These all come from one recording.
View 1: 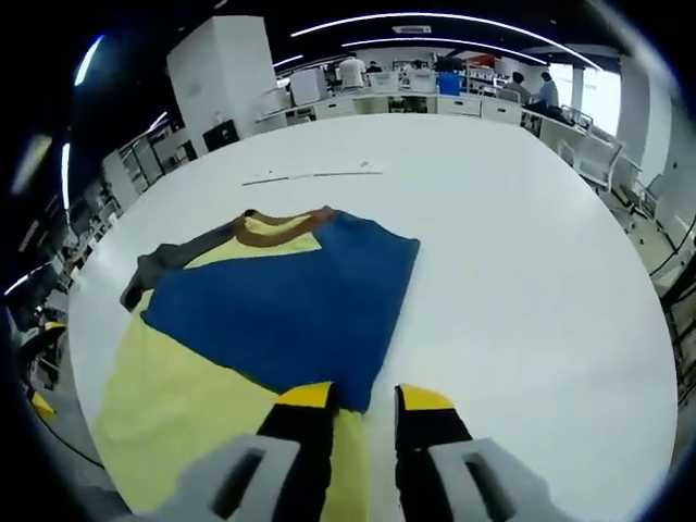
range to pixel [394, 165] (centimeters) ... 34.1
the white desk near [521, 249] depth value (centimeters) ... 18.7
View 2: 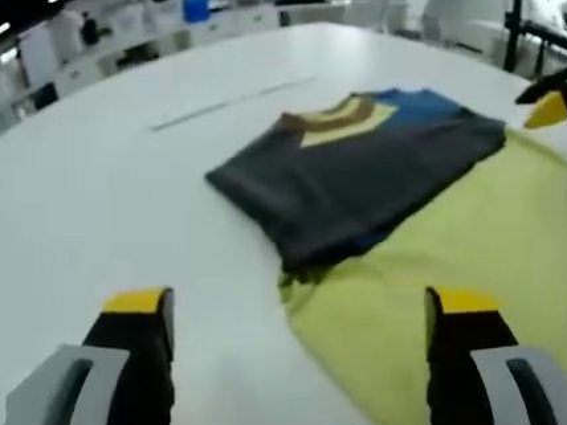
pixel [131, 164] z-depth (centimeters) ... 30.2
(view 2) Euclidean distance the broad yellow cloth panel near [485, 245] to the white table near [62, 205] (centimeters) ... 41.8
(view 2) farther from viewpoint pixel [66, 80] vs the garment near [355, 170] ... pixel [66, 80]
